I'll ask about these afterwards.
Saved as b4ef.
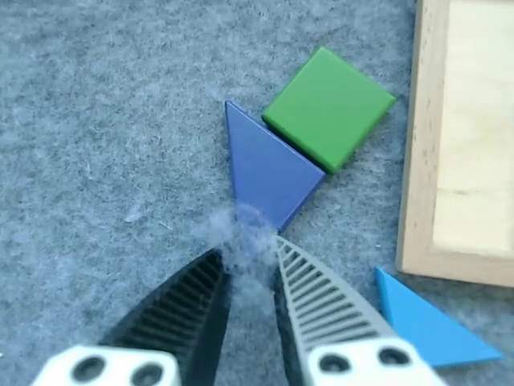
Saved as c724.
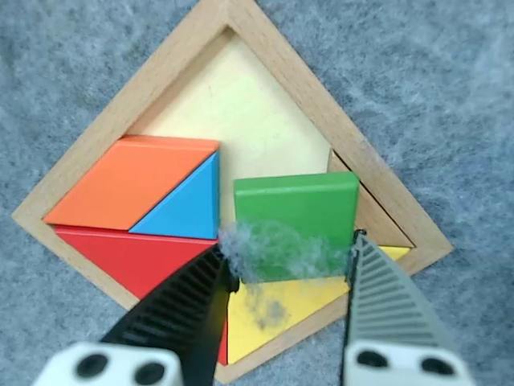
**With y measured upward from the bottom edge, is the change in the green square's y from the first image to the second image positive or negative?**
negative

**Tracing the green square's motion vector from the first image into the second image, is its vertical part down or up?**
down

